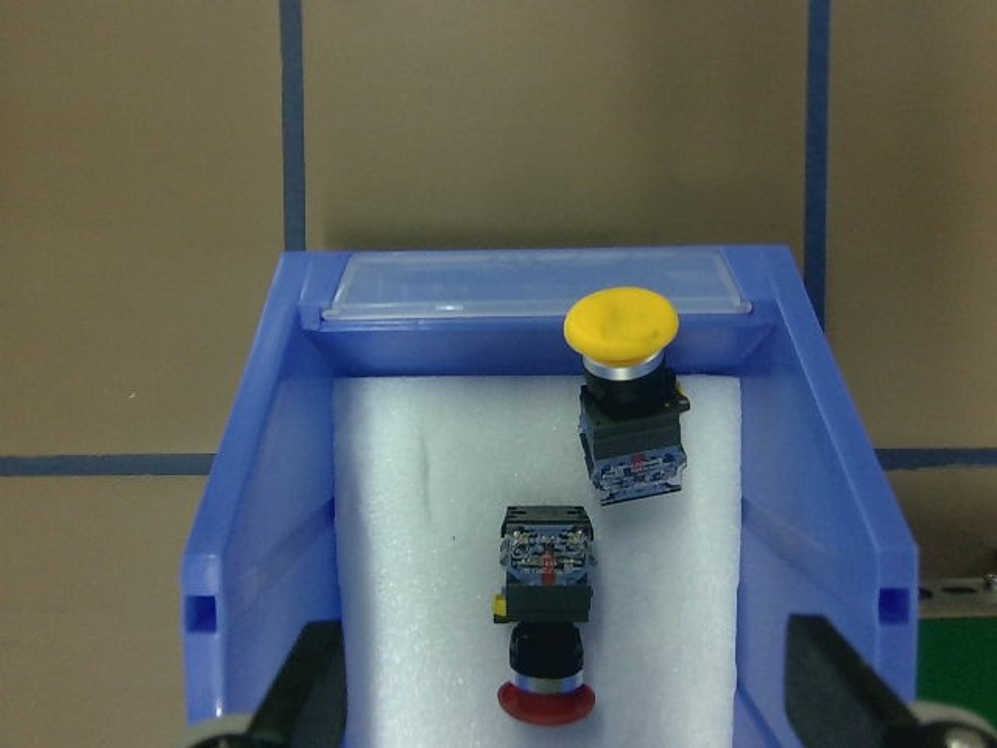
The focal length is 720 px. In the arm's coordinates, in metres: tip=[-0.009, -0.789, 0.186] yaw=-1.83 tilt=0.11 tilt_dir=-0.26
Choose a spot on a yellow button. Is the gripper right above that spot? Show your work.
Yellow button: at (617, 326)
Where the gripper would land: (538, 524)
Offset right in the picture: about 0.026 m
Offset up in the picture: about 0.073 m
Picture right, in the arm's axes = (cos(yaw), sin(yaw)) = (cos(-1.83), sin(-1.83)) = (-0.256, -0.967)
Picture up, in the arm's axes = (-sin(yaw), cos(yaw)) = (0.967, -0.256)
Move = offset right * picture right + offset up * picture up = 0.026 * (-0.256, -0.967) + 0.073 * (0.967, -0.256) = (0.064, -0.044) m
New position = tip + move = (-0.009, -0.789) + (0.064, -0.044) = (0.055, -0.833) m
Length of the move = sqrt(0.064^2 + (-0.044)^2) = 0.078 m
Lined up (within 0.02 m)? 0.078 >= 0.02, so no
